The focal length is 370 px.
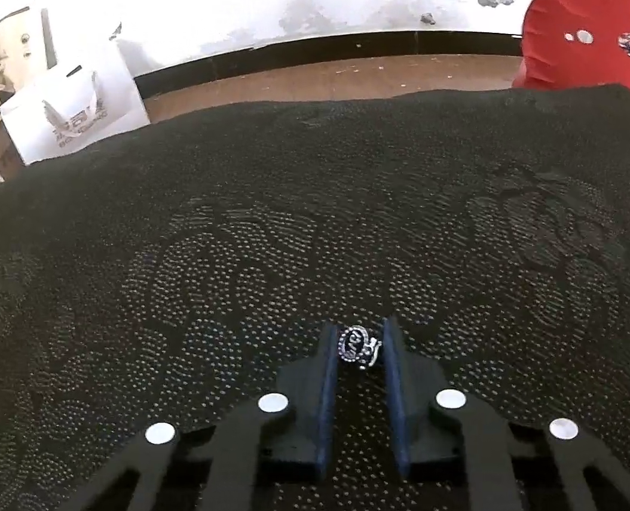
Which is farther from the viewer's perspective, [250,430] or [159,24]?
[159,24]

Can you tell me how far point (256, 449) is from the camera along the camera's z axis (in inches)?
2.58

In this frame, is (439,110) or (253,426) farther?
(439,110)

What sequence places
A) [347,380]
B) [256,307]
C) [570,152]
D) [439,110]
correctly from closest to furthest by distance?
[347,380] < [256,307] < [570,152] < [439,110]

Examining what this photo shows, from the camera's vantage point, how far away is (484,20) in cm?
113.4

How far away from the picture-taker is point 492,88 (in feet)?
3.535

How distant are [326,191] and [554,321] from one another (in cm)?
12.1

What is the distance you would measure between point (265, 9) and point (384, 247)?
1301 millimetres

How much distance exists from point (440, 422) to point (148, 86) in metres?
1.547

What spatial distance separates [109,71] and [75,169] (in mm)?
929

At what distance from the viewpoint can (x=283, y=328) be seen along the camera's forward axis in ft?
0.449

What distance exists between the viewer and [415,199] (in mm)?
169

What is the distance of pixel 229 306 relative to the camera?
0.145 m

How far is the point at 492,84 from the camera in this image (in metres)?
1.095

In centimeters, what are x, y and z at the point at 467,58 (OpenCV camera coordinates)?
(59.8, -79.7, 123.4)

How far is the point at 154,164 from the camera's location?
0.213 m

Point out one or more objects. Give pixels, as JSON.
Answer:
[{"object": "ornate silver ring", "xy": [358, 345]}]

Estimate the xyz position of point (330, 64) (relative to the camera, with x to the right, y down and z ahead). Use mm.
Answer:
(46, -725, 1260)
